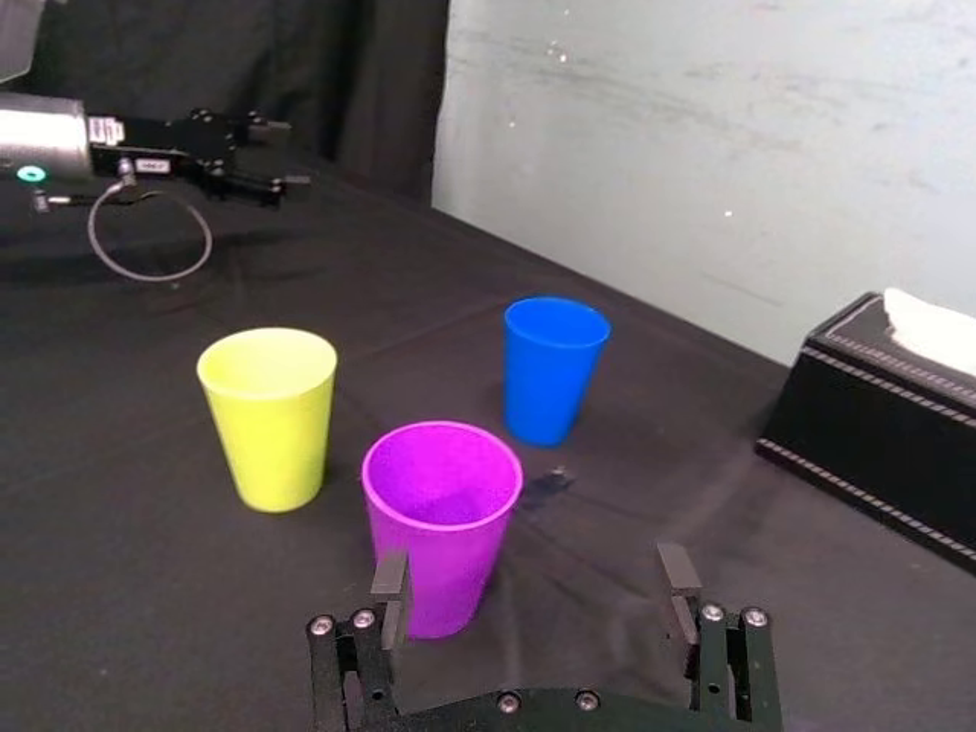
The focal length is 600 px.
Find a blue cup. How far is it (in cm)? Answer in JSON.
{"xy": [555, 369], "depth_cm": 35.1}
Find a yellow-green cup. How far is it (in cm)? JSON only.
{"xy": [270, 417], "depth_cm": 27.1}
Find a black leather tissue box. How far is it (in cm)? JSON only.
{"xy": [900, 417], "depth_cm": 34.1}
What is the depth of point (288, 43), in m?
0.870
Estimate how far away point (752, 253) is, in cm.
77.0
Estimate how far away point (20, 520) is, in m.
0.292
